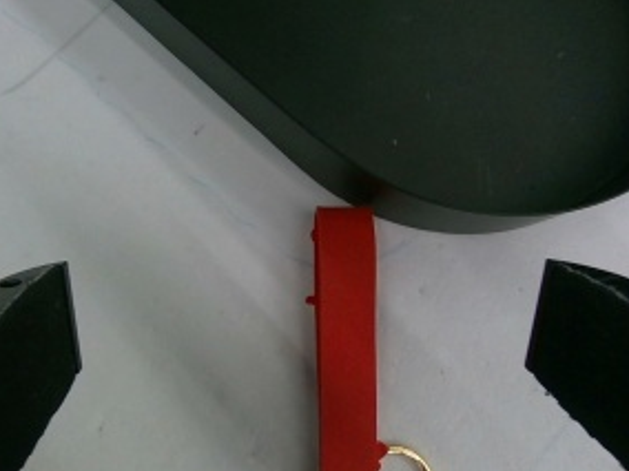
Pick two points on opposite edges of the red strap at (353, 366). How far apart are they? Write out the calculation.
Real size ≈ 1.6 cm
Endpoints: (319, 367), (375, 366)
Size in the image = √((375 − 319)² + (367 − 366)²) = 56 px
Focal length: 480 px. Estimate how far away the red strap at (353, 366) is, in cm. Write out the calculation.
Distance from the camera = focal length × real size ÷ size in the image = 480 × 1.6 ÷ 56 = 13.7 cm
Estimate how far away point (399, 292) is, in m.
0.152
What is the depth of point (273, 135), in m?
0.151
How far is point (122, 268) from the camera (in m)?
0.153
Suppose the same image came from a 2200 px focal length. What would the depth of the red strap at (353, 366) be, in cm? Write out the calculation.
Distance from the camera = focal length × real size ÷ size in the image = 2200 × 1.6 ÷ 56 = 62.9 cm
